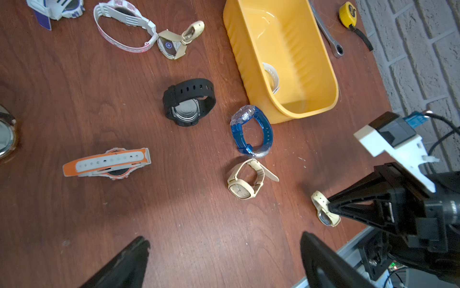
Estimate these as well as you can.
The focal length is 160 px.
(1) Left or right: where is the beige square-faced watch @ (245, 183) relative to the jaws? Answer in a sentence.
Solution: Measured against the claw, the beige square-faced watch @ (245, 183) lies right.
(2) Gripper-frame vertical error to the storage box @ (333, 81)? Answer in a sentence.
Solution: Aligning the fingers with the storage box @ (333, 81), as seen in the wrist camera, takes a vertical move of 5.4 cm up.
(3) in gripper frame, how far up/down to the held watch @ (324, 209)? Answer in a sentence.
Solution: For the arm to point straight at the held watch @ (324, 209), its up/down shift in the tool frame is 12.6 cm down.
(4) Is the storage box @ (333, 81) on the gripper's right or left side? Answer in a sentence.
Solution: Horizontally, the storage box @ (333, 81) is offset from the gripper to the right.
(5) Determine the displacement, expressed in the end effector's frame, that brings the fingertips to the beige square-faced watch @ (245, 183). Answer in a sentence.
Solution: Using the gripper's own axes, the move from the fingertips to the beige square-faced watch @ (245, 183) is 2.5 cm right, 5.2 cm down and 11.1 cm forward.
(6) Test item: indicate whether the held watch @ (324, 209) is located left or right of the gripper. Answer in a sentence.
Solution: To line up with the held watch @ (324, 209), the gripper must shift right.
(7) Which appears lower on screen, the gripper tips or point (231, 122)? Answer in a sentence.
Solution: The gripper tips are lower in the shot.
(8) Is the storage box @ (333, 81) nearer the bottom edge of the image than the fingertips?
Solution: No.
